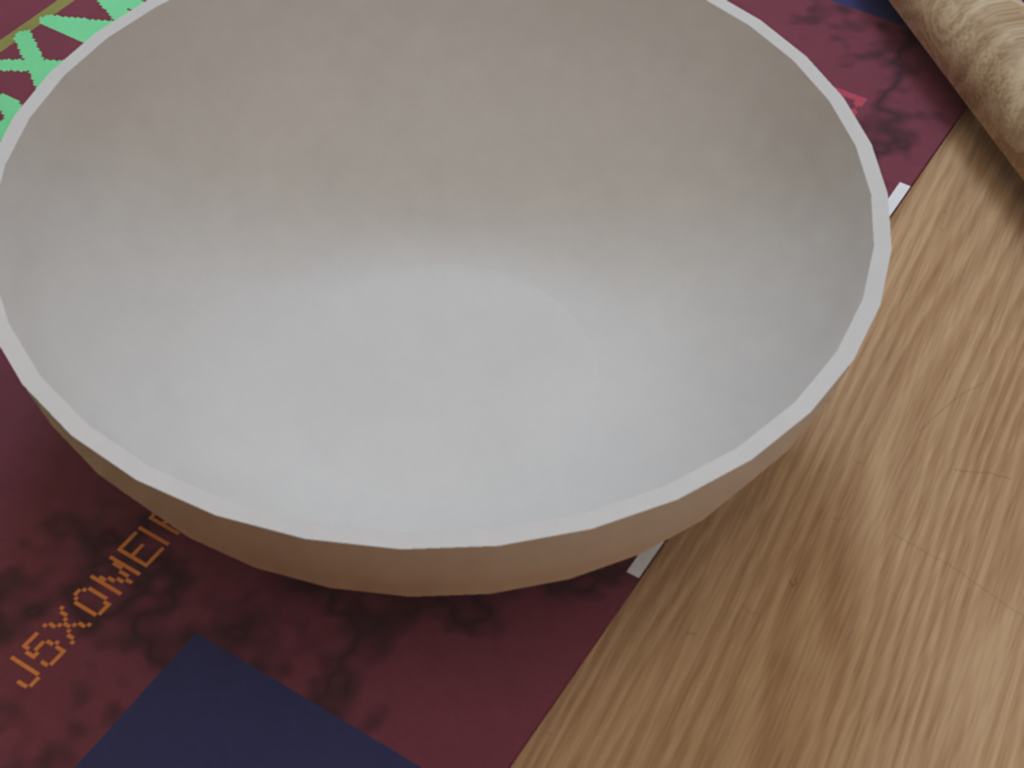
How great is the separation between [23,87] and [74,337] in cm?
12.4

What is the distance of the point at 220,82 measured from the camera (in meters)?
0.323

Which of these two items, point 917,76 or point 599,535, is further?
point 917,76

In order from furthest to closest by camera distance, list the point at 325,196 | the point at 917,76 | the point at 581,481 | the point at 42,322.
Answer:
1. the point at 917,76
2. the point at 325,196
3. the point at 581,481
4. the point at 42,322

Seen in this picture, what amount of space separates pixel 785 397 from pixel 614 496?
0.037 meters

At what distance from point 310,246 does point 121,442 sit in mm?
80

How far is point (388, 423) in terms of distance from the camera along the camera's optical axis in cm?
30.4

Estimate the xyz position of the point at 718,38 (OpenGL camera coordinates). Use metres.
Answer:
(0.042, 0.071, -0.313)

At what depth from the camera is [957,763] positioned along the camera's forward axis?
0.263 meters

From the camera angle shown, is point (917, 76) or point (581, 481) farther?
point (917, 76)

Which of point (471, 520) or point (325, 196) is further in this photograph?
point (325, 196)

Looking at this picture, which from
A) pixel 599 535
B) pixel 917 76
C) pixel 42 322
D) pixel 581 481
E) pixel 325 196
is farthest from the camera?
pixel 917 76

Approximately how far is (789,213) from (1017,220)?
0.082 metres

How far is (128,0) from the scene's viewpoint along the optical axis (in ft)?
1.326

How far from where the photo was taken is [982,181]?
0.364 m

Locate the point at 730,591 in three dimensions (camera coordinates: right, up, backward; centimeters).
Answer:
(4.1, -3.9, -28.6)

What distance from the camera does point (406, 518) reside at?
28.7 centimetres

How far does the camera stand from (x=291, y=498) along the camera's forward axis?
289 millimetres

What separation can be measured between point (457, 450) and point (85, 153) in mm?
93

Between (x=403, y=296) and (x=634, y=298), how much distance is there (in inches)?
1.94

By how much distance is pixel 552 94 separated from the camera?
1.106 feet

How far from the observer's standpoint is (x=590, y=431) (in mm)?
303

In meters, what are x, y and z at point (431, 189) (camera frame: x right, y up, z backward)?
(-0.018, 0.043, -0.341)
